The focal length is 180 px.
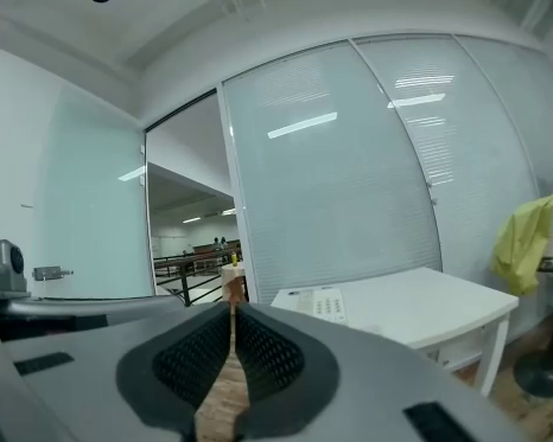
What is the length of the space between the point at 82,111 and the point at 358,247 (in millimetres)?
2135

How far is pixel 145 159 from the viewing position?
1326mm

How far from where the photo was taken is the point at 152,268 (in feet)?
4.01

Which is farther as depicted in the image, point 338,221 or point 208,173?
point 208,173

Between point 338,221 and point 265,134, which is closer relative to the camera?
point 338,221

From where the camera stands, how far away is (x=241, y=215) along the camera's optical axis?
1.06 m

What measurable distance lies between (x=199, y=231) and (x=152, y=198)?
1743 mm

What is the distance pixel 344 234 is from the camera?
3.124 ft

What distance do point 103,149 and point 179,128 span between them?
1328mm

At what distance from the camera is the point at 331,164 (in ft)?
3.23

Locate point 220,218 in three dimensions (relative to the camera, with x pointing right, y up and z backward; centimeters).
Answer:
(-121.3, 5.0, -373.3)

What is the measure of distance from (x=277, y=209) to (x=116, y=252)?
1.18 m

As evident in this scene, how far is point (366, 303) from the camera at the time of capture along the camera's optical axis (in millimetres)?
635

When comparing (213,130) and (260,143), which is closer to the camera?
(260,143)

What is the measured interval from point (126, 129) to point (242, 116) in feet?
3.63

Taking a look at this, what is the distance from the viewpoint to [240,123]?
112.2 centimetres

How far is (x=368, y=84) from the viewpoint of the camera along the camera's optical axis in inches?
37.22

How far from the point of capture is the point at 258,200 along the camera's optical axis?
106.4cm

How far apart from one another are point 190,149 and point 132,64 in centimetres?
144.8

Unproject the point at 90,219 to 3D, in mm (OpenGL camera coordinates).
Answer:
(-1232, 1, -803)

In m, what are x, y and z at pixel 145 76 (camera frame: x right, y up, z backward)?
(-1.500, 1.807, -1.424)

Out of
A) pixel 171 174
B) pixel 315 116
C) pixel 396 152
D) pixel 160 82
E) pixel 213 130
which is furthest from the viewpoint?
pixel 213 130

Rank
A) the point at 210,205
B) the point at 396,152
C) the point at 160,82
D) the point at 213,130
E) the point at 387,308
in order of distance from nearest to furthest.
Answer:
the point at 387,308, the point at 396,152, the point at 160,82, the point at 213,130, the point at 210,205
